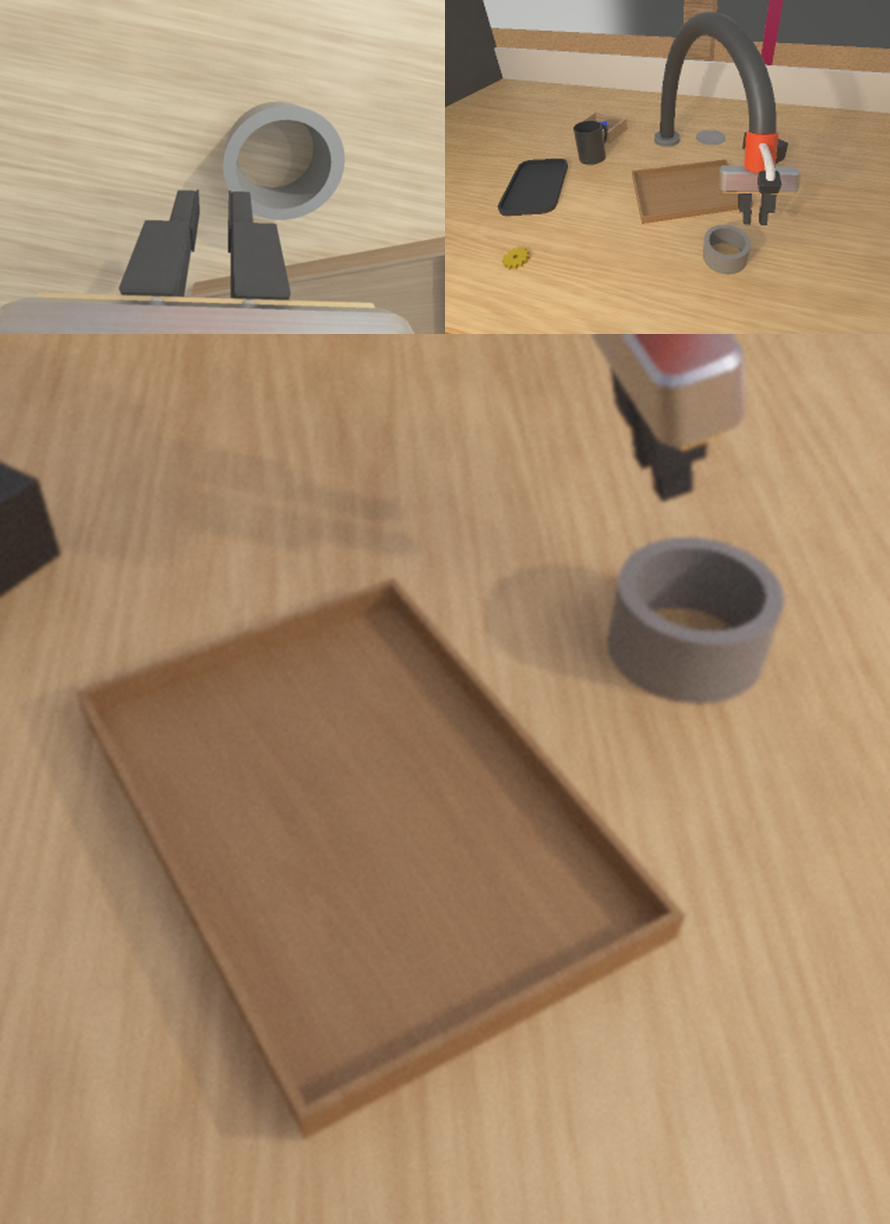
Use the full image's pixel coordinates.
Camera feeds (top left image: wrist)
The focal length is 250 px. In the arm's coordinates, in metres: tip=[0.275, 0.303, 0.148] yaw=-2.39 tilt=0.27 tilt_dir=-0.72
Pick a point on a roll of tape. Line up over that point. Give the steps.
Roll of tape: at (304, 186)
Where the gripper would land: (221, 160)
Error right in the picture ≈ 0.079 m
Error up in the picture ≈ -0.015 m
Picture right, in the arm's axes = (cos(yaw), sin(yaw)) = (cos(-2.39), sin(-2.39)) = (-0.731, -0.683)
Picture up, in the arm's axes = (-sin(yaw), cos(yaw)) = (0.683, -0.731)
Move = error right · picture right + error up · picture up = 0.079 · (-0.731, -0.683) + (-0.015) · (0.683, -0.731) = (-0.068, -0.043) m
Target = tip + move = (0.275, 0.303) + (-0.068, -0.043) = (0.207, 0.260) m
Distance to move = √((-0.068)² + (-0.043)²) = 0.080 m
Lined up before the move (within 0.02 m)? 0.080 ≥ 0.02, so no
